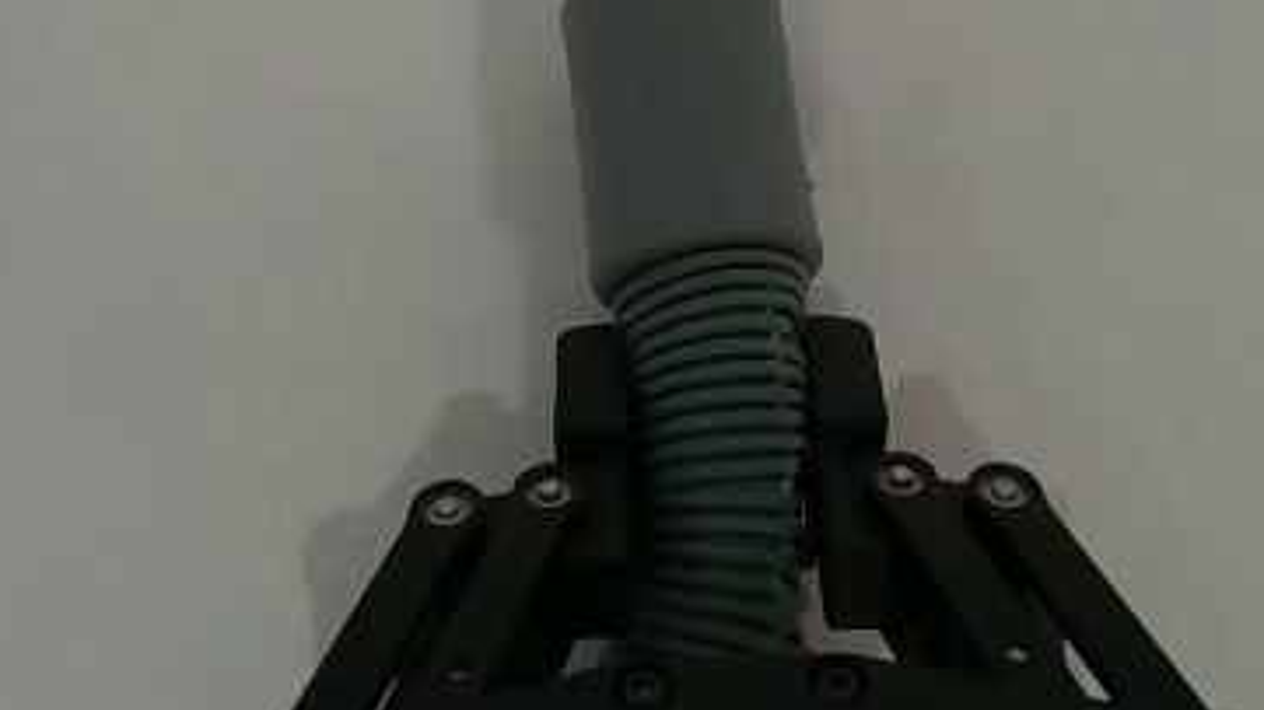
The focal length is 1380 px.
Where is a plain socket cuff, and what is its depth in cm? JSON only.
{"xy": [684, 117], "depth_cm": 17.5}
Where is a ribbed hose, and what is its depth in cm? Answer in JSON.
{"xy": [719, 428], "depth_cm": 16.4}
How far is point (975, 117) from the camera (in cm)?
20.1
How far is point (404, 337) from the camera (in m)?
0.193
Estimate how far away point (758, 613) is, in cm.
15.7
